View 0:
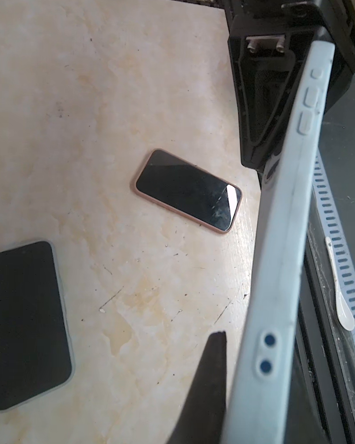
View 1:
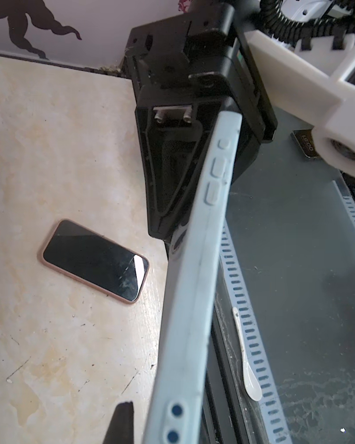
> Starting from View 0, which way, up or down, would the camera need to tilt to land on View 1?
Up.
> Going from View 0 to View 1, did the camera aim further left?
No.
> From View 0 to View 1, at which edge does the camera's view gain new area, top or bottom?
Top.
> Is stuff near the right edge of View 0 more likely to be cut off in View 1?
No.
